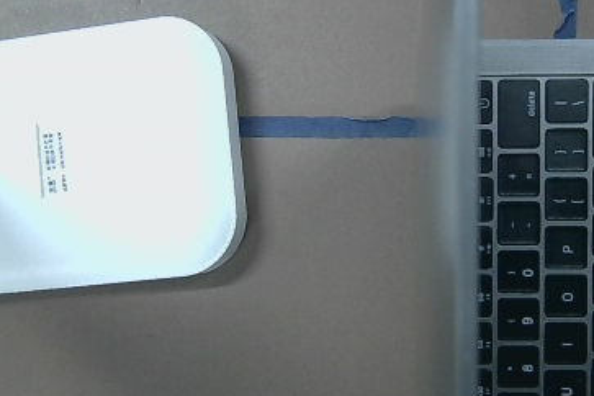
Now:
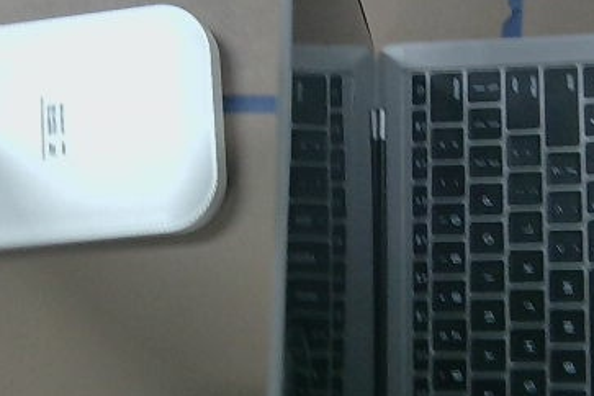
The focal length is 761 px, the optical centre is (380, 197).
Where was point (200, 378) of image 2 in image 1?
out of view
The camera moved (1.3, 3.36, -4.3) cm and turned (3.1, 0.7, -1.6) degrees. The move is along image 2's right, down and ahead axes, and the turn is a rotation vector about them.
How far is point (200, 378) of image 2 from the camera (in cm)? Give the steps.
Same point in image 1: out of view, so can't triangulate
Depth by eye ≈ 38.6 cm
